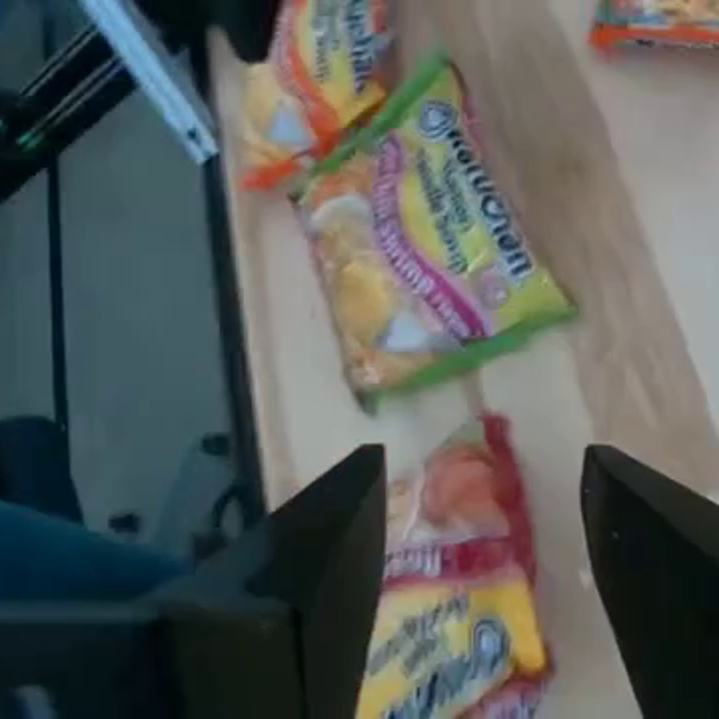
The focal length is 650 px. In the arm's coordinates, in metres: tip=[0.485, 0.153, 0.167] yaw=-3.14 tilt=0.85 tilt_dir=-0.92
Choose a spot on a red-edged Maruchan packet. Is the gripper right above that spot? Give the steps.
Red-edged Maruchan packet: at (456, 658)
Where the gripper would land: (702, 515)
Error right in the picture ≈ -0.086 m
Error up in the picture ≈ -0.053 m
Picture right, in the arm's axes = (cos(yaw), sin(yaw)) = (cos(-3.14), sin(-3.14)) = (-1.000, -0.002)
Picture up, in the arm's axes = (-sin(yaw), cos(yaw)) = (0.002, -1.000)
Move = error right × picture right + error up × picture up = -0.086 × (-1.000, -0.002) + (-0.053) × (0.002, -1.000) = (0.086, 0.053) m
Target = tip + move = (0.485, 0.153) + (0.086, 0.053) = (0.571, 0.206) m
Distance to move = √(0.086² + 0.053²) = 0.101 m
Lined up (within 0.02 m)? 0.101 ≥ 0.02, so no
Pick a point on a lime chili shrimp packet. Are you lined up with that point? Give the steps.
Lime chili shrimp packet: at (440, 286)
Where the gripper would land: (702, 515)
Error right in the picture ≈ -0.096 m
Error up in the picture ≈ 0.104 m
Picture right, in the arm's axes = (cos(yaw), sin(yaw)) = (cos(-3.14), sin(-3.14)) = (-1.000, -0.002)
Picture up, in the arm's axes = (-sin(yaw), cos(yaw)) = (0.002, -1.000)
Move = error right × picture right + error up × picture up = -0.096 × (-1.000, -0.002) + 0.104 × (0.002, -1.000) = (0.096, -0.104) m
Target = tip + move = (0.485, 0.153) + (0.096, -0.104) = (0.581, 0.049) m
Distance to move = √(0.096² + (-0.104)²) = 0.142 m
Lined up (within 0.02 m)? 0.142 ≥ 0.02, so no
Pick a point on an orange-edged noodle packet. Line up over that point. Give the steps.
Orange-edged noodle packet: at (320, 86)
Where the gripper would land: (702, 515)
Error right in the picture ≈ -0.164 m
Error up in the picture ≈ 0.233 m
Picture right, in the arm's axes = (cos(yaw), sin(yaw)) = (cos(-3.14), sin(-3.14)) = (-1.000, -0.002)
Picture up, in the arm's axes = (-sin(yaw), cos(yaw)) = (0.002, -1.000)
Move = error right × picture right + error up × picture up = -0.164 × (-1.000, -0.002) + 0.233 × (0.002, -1.000) = (0.164, -0.233) m
Target = tip + move = (0.485, 0.153) + (0.164, -0.233) = (0.649, -0.080) m
Distance to move = √(0.164² + (-0.233)²) = 0.285 m
Lined up before the move (within 0.02 m)? 0.285 ≥ 0.02, so no
